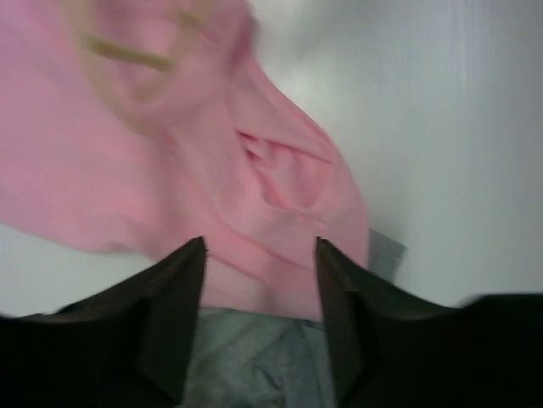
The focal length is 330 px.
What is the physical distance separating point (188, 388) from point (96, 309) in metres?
0.321

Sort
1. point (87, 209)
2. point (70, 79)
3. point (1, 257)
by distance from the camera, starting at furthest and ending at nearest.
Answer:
point (1, 257), point (87, 209), point (70, 79)

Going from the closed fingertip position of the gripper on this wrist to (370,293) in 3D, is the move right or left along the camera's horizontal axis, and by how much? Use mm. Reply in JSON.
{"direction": "right", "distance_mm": 31}

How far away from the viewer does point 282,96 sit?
292mm

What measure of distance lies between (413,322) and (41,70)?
393 mm

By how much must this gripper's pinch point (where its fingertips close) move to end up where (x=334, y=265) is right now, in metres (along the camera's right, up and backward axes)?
(0.026, -0.001, 0.042)

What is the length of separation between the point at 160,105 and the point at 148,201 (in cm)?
9.3

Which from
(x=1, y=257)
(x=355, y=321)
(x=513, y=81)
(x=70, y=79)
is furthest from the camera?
(x=1, y=257)

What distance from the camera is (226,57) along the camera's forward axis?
0.271 m

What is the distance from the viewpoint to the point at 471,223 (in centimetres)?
28.8

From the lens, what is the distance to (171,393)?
0.332ft

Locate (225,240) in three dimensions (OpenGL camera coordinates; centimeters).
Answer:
(-4.6, -3.4, -31.2)

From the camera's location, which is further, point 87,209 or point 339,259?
point 87,209

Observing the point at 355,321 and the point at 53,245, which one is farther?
the point at 53,245

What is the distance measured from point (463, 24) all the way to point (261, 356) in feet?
1.139

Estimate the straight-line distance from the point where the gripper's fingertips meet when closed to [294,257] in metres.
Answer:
0.132

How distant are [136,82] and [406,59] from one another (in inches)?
9.31

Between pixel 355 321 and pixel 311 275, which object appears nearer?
pixel 355 321

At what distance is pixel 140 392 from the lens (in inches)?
3.09

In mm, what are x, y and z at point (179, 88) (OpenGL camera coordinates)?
(-82, 99, -284)

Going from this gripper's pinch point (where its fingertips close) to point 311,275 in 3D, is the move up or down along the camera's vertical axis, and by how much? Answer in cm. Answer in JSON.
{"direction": "down", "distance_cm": 4.3}

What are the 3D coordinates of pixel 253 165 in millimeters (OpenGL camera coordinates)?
(-19, 34, -293)

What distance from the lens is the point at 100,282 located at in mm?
359

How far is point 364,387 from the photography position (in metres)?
0.075

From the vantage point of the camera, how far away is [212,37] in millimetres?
260

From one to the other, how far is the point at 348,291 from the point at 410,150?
0.233 m

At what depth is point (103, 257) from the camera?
353mm
